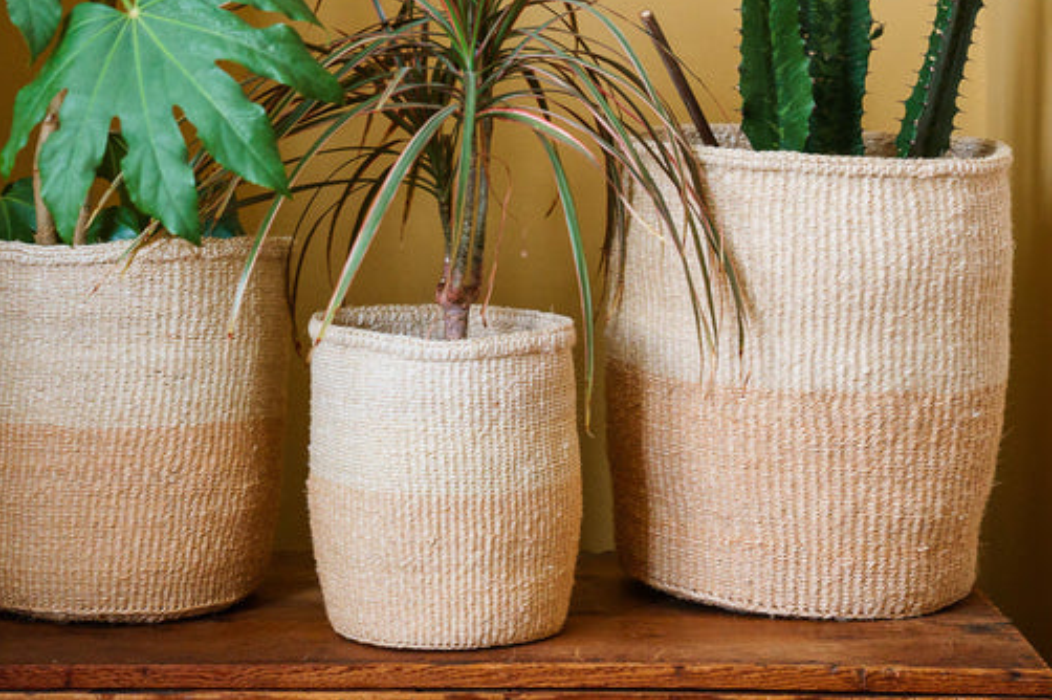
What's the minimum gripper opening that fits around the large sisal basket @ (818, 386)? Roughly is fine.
Around 26 centimeters, I'd say.
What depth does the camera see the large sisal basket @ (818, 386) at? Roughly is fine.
I'd estimate 138 centimeters.
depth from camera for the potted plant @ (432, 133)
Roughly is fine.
Estimated at 134 centimeters.
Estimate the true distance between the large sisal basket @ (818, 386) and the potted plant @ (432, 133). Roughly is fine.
Somewhere around 30 centimeters.
